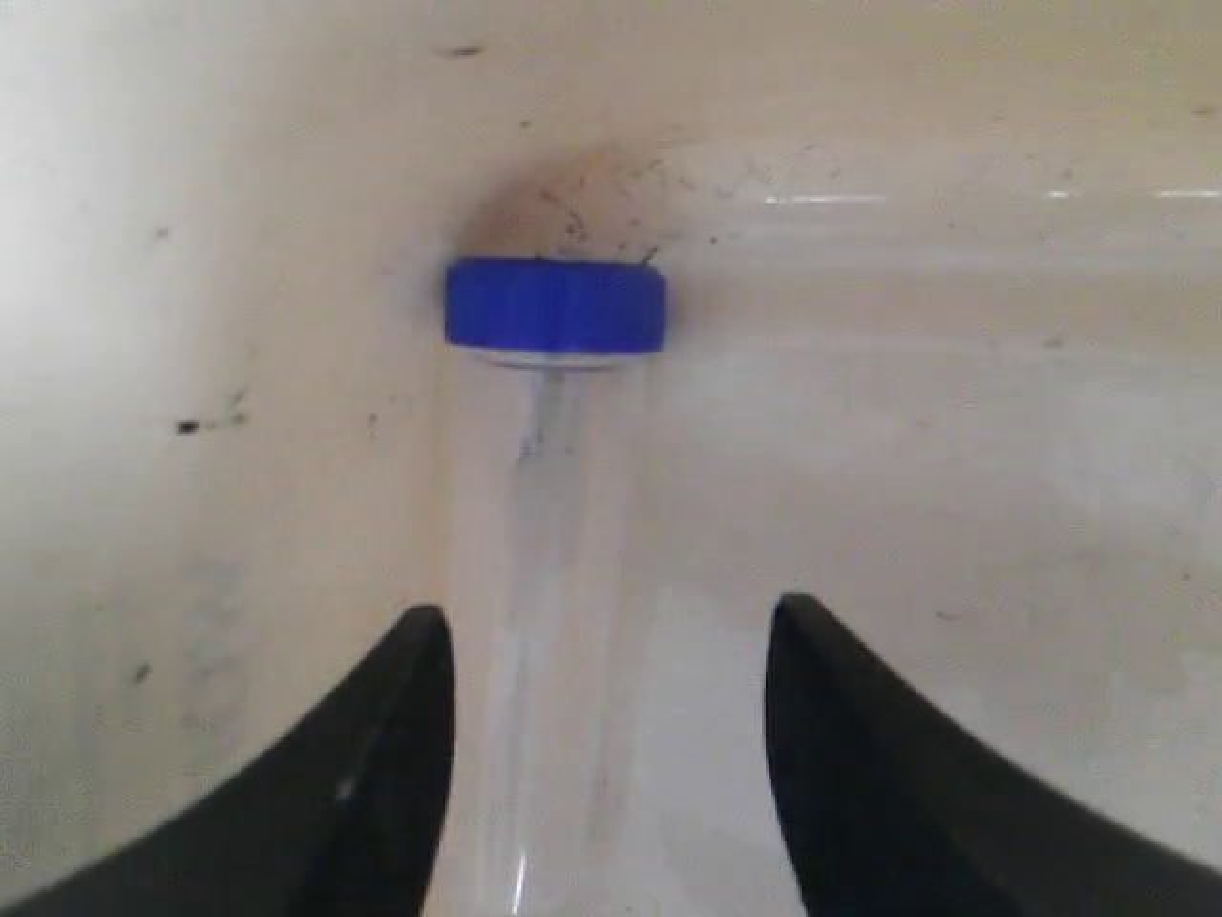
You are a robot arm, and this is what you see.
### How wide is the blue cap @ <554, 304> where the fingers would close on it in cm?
1.2 centimeters.

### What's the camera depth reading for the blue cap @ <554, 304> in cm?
13.1 centimeters.

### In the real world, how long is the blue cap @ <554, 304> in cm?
3.3 centimeters.

